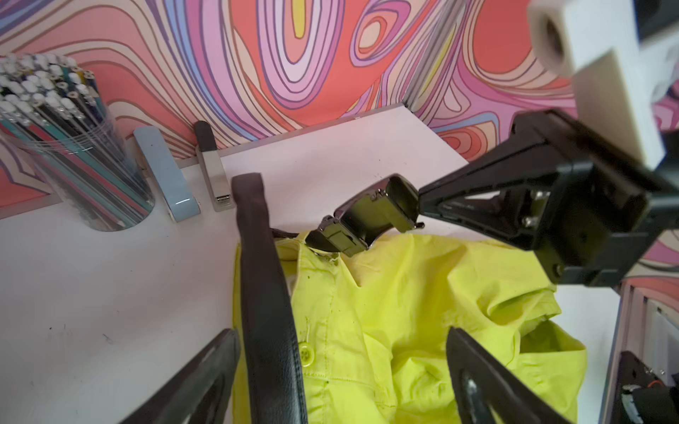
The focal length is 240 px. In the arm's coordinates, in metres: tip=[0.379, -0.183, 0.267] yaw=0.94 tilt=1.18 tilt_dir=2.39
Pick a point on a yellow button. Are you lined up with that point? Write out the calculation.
Yellow button: pixel (307, 355)
Going straight down, the gripper lands at: (304, 376)
Gap right in the picture ≈ 0.000 m
Gap up in the picture ≈ 0.011 m
Picture right, in the arm's axes = (cos(yaw), sin(yaw)) = (cos(0.94), sin(0.94)) = (0.590, 0.808)
Picture up, in the arm's axes = (-sin(yaw), cos(yaw)) = (-0.808, 0.590)
Move = gap right · picture right + gap up · picture up = 0.000 · (0.590, 0.808) + 0.011 · (-0.808, 0.590) = (-0.009, 0.006) m
New position = tip + move = (0.379, -0.183) + (-0.009, 0.006) = (0.370, -0.177) m
Distance to move = √((-0.009)² + 0.006²) = 0.011 m
Lined up (within 0.02 m)? 0.011 < 0.02, so yes
